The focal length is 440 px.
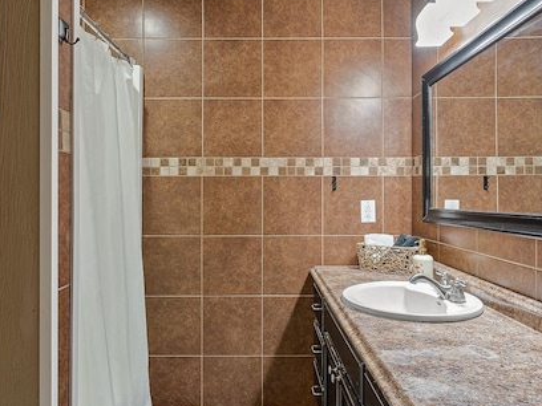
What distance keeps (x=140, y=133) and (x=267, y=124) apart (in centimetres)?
70

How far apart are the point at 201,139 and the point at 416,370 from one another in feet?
5.73

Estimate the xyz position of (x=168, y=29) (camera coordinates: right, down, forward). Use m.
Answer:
(-0.58, -0.96, 2.43)

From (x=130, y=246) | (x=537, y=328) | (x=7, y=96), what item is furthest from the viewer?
(x=130, y=246)

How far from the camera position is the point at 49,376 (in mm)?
909

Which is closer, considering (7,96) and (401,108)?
(7,96)

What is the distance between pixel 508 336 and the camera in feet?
4.31

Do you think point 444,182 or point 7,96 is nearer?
point 7,96

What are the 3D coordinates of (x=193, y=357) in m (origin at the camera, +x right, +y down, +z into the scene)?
(-0.44, 0.87, 2.48)

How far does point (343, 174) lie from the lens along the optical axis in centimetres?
251

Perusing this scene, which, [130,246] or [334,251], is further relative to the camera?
[334,251]

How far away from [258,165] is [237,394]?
129cm

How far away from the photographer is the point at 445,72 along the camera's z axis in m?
2.08

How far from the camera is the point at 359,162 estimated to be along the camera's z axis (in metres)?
2.51

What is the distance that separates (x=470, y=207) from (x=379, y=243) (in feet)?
1.91

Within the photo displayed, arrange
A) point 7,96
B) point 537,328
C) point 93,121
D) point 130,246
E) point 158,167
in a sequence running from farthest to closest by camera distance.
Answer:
point 158,167
point 130,246
point 93,121
point 537,328
point 7,96

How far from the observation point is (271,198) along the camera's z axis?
2491 mm

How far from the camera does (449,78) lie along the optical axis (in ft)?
6.74

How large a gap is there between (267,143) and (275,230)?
484 mm

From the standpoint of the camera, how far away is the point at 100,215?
5.52ft

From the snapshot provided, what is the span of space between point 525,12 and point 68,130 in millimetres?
1452

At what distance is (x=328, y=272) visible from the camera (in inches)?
90.8

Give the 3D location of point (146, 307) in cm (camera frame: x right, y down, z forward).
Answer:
(-70, 58, 246)
